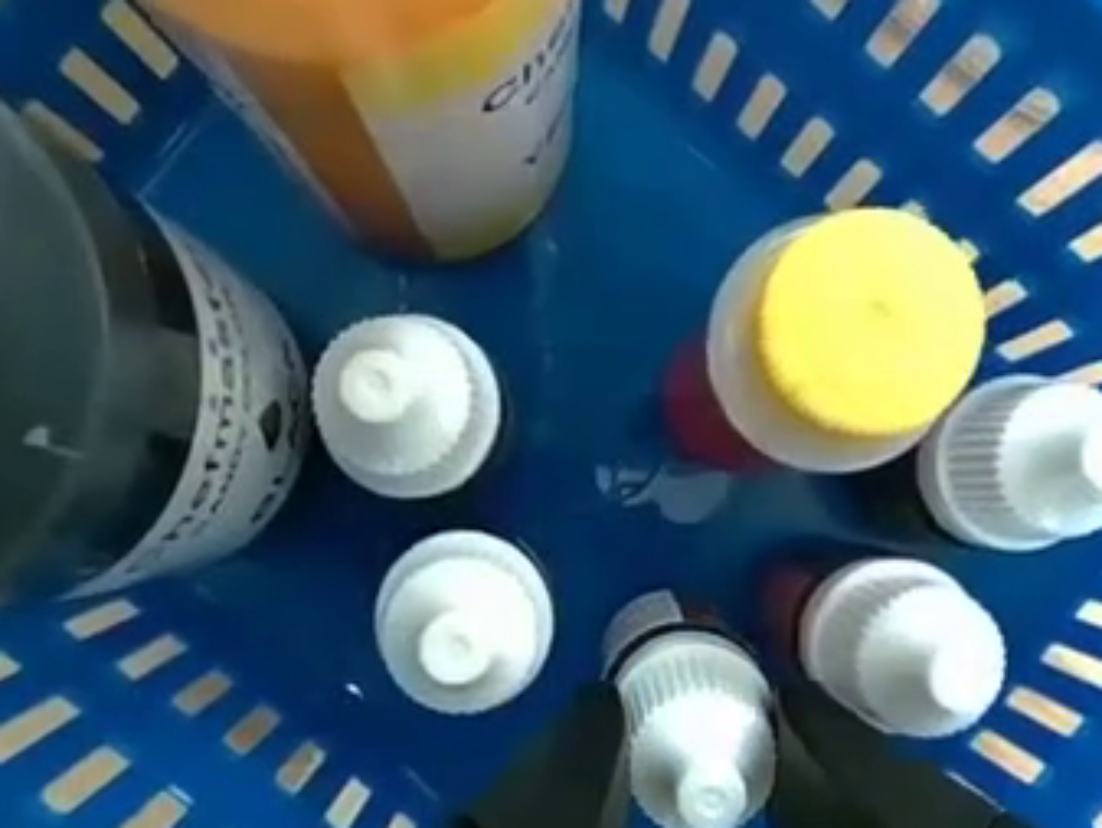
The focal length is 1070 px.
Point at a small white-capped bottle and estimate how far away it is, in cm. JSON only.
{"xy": [465, 613], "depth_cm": 9.5}
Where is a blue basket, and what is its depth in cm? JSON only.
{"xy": [145, 770], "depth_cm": 10.3}
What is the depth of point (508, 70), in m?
0.08
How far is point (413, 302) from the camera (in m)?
0.13
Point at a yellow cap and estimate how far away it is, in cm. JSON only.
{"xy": [871, 299], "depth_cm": 7.2}
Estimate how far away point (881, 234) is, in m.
0.07
